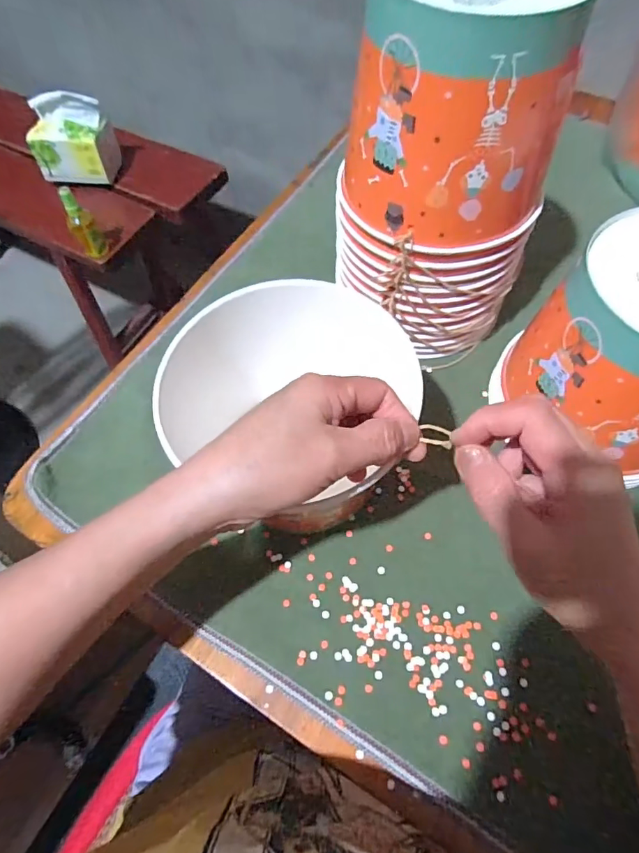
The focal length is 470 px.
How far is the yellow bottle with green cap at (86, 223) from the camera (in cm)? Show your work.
Opposite edges: (57, 188), (104, 257)
Physical size ≈ 14.3 cm
Size in pixels = √((104 − 57)² + (257 − 188)²) = 83 px
Distance = focal length × physical size / size in pixels = 470 × 14.3 / 83 = 81.0 cm
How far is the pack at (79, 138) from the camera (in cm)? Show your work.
Opposite edges: (25, 140), (118, 140)
Physical size ≈ 17.6 cm
Size in pixels = 118 − 25 = 93 px
Distance = focal length × physical size / size in pixels = 470 × 17.6 / 93 = 88.9 cm
